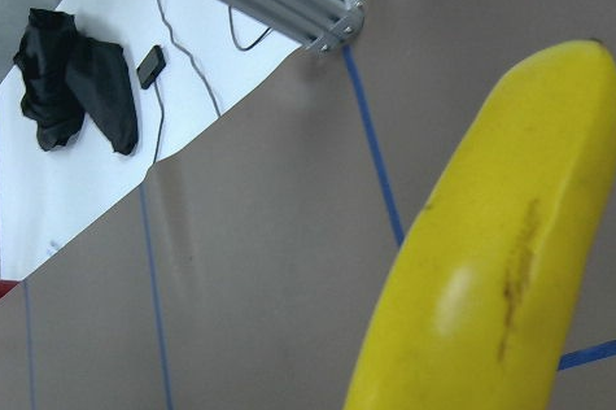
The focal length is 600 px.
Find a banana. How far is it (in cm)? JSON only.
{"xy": [459, 353], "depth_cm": 11.5}
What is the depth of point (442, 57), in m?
0.54
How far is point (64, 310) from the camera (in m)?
1.02
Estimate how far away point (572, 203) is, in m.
0.13
